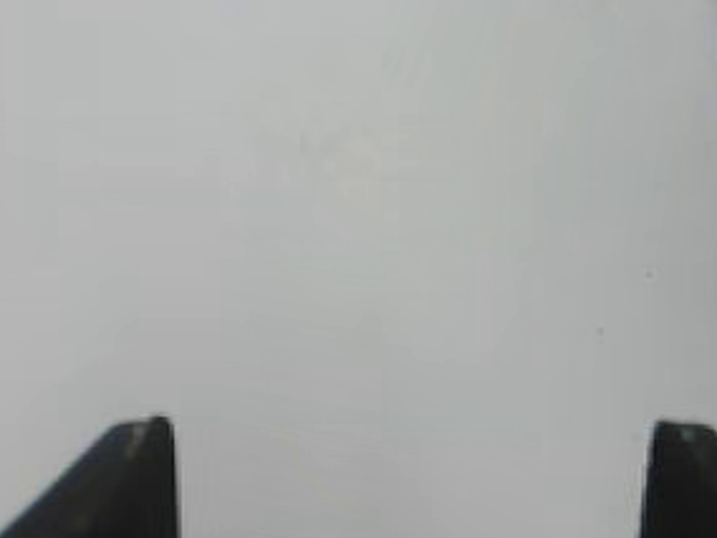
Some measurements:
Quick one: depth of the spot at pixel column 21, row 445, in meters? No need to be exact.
about 0.40 meters

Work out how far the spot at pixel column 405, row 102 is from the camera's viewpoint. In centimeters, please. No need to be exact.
about 48 centimeters

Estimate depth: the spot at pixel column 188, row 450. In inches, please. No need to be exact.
about 16 inches

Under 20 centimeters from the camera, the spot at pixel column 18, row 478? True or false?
false

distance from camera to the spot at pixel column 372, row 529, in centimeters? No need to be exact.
about 38 centimeters

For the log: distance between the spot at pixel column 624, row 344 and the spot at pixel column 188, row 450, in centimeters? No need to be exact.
about 14 centimeters

